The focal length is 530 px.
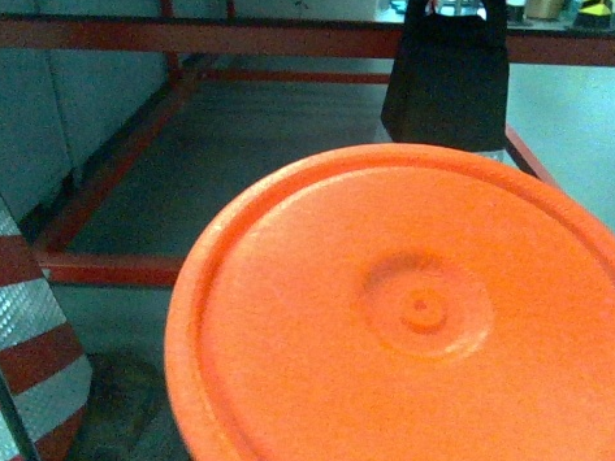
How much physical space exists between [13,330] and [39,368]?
69mm

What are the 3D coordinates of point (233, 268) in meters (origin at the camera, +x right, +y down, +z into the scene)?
(-0.009, 0.005, 0.063)

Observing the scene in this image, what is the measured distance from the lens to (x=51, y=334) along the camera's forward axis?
2.168ft

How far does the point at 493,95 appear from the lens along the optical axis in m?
0.488

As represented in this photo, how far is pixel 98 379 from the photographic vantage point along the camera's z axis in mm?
809

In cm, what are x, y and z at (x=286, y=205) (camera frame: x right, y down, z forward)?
(-0.3, -0.3, 6.6)

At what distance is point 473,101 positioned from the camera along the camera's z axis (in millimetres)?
487

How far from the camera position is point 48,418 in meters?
0.637

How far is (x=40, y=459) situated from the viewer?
2.011ft

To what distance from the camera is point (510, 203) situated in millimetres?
66

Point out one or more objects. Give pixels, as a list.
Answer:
- capacitor [432, 336]

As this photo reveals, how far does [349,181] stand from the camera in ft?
0.219
